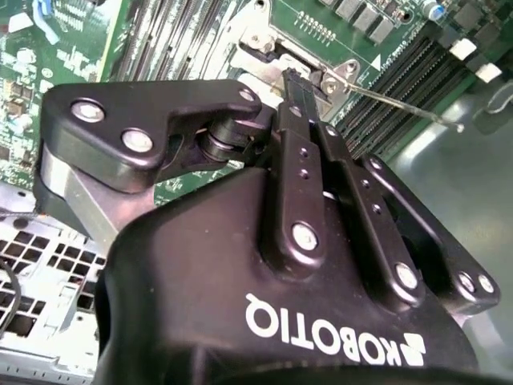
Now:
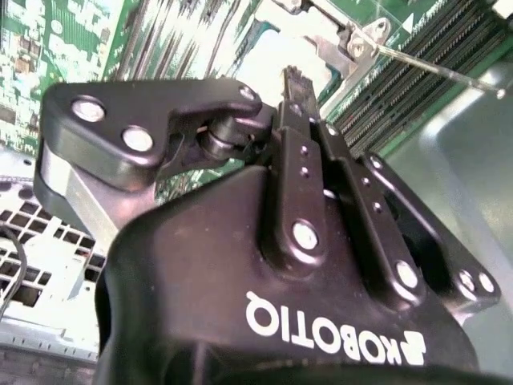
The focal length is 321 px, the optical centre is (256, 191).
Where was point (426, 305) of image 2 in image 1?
on the gripper
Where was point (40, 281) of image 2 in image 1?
[34, 311]
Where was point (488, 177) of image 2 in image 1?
[457, 206]
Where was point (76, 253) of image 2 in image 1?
[70, 280]
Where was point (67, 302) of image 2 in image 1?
[60, 332]
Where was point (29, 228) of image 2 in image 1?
[23, 257]
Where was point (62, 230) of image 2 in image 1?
[56, 258]
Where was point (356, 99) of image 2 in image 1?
hidden
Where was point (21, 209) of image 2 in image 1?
[15, 239]
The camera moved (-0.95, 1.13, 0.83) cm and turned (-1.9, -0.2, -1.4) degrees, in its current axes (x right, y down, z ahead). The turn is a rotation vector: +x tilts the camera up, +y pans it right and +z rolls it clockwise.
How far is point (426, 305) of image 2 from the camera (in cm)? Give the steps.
Match in image 1: it moves with the camera, so can't triangulate
Depth ~ 7.3 cm
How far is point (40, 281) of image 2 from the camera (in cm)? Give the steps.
Match in image 1: (34, 311)
Lens distortion: small
Without the rotation = (34, 311) rotated by (1.9, 0.2, 1.4) degrees = (35, 293)
Disparity in y = 293 - 281 = 12 px
Pixels from centre = 293 - 191 = 102 px
Depth = (focal length * move down - pixels from centre * move ahead) / disparity = (321 * 1.13 - 102 * 0.83) / 12 = (362.73 - 84.66) / 12 = 278.07 / 12 = 23.2 cm
